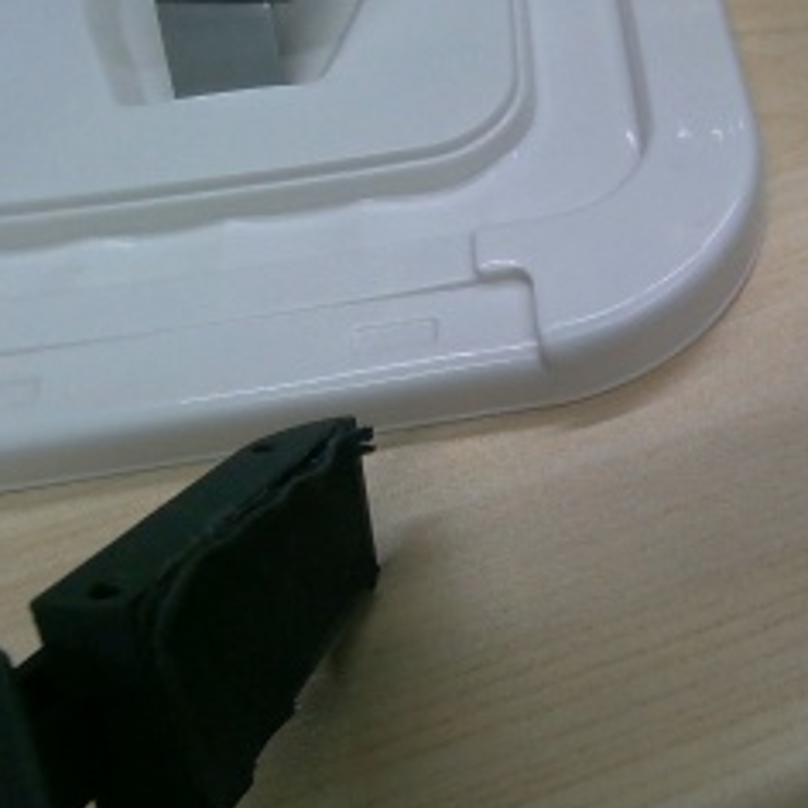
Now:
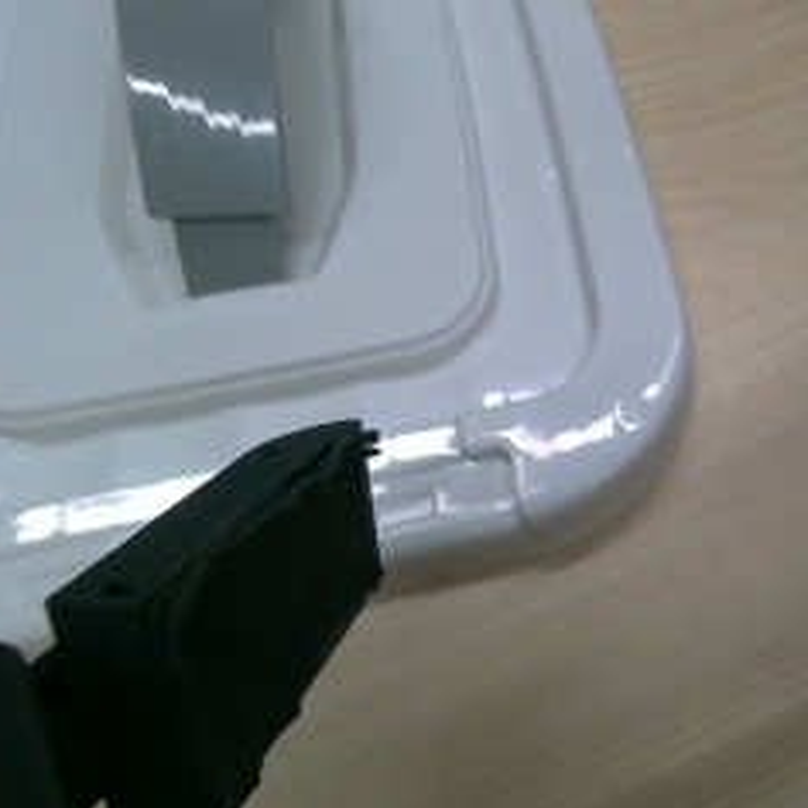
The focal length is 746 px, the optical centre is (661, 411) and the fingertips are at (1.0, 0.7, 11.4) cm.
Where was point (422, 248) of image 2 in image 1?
[447, 51]
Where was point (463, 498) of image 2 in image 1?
[473, 329]
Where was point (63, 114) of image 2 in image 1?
out of view
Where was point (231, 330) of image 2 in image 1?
[220, 132]
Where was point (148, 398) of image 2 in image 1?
[119, 200]
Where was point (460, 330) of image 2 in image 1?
[485, 142]
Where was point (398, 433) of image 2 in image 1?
[402, 251]
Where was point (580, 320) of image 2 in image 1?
[628, 138]
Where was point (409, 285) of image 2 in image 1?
[428, 90]
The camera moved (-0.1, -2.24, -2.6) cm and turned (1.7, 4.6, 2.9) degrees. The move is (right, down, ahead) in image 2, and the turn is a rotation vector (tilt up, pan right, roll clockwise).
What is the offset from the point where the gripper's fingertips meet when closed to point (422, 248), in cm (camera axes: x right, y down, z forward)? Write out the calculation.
Match in image 1: (447, 51)
Lens distortion: small
Corrected for the turn = (447, 51) rotated by (-1.7, -4.6, -2.9) degrees = (366, 81)
Disparity in y = 81 - 248 = -167 px
Pixels from centre = 81 - 411 = -330 px
Depth = (focal length * move down - pixels from centre * move ahead) / disparity = (746 * (-2.24) - (-330) * (-2.6)) / (-167) = (-1671.04 - 858) / (-167) = -2529.04 / (-167) = 15.1 cm
Right of the camera = (x - centre x) * depth / focal length = (422 - 661) * 15.1 / 746 = -4.8 cm
Down from the camera = (y - centre y) * depth / focal length = (248 - 411) * 15.1 / 746 = -3.3 cm
From the fingertips = (right, down, depth) - fingertips = (-4.8, -3.3, 15.1) - (1.0, 0.7, 11.4) = (-5.8, -4.0, 3.7) cm
Between the fingers? no
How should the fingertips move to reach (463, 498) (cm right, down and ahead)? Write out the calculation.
Match in image 1: (473, 329)
Lens distortion: small
Corrected for the turn = (473, 329) rotated by (-1.7, -4.6, -2.9) degrees = (405, 361)
Disparity in y = 361 - 498 = -137 px
Pixels from centre = 361 - 411 = -50 px
Depth = (focal length * move down - pixels from centre * move ahead) / disparity = (746 * (-2.24) - (-50) * (-2.6)) / (-137) = (-1671.04 - 130) / (-137) = -1801.04 / (-137) = 13.1 cm
Right of the camera = (x - centre x) * depth / focal length = (463 - 661) * 13.1 / 746 = -3.5 cm
Down from the camera = (y - centre y) * depth / focal length = (498 - 411) * 13.1 / 746 = 1.5 cm
From the fingertips = (right, down, depth) - fingertips = (-3.5, 1.5, 13.1) - (1.0, 0.7, 11.4) = (-4.5, 0.8, 1.7) cm
Between the fingers? maybe
